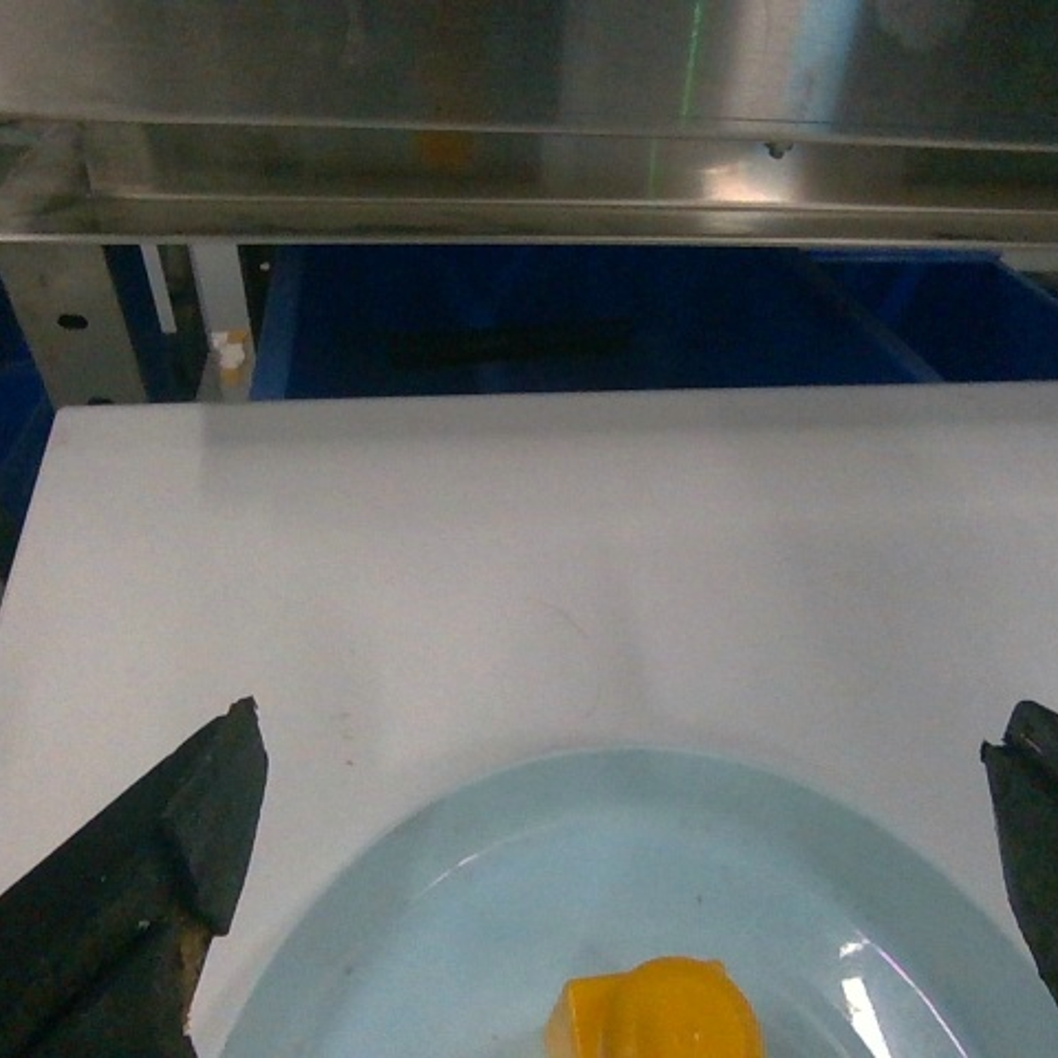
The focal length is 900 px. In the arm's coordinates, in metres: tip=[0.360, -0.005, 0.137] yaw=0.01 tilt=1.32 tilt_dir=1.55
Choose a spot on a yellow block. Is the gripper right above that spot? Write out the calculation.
Yellow block: at (660, 1012)
Going straight down, the gripper lands at: (554, 994)
Gap right in the picture ≈ 0.015 m
Gap up in the picture ≈ -0.007 m
Picture right, in the arm's axes = (cos(yaw), sin(yaw)) = (cos(0.01), sin(0.01)) = (1.000, 0.010)
Picture up, in the arm's axes = (-sin(yaw), cos(yaw)) = (-0.010, 1.000)
Move = gap right × picture right + gap up × picture up = 0.015 × (1.000, 0.010) + (-0.007) × (-0.010, 1.000) = (0.015, -0.007) m
Goal = tip + move = (0.360, -0.005) + (0.015, -0.007) = (0.375, -0.012) m
Distance to move = √(0.015² + (-0.007)²) = 0.017 m
Lined up (within 0.02 m)? 0.017 < 0.02, so yes
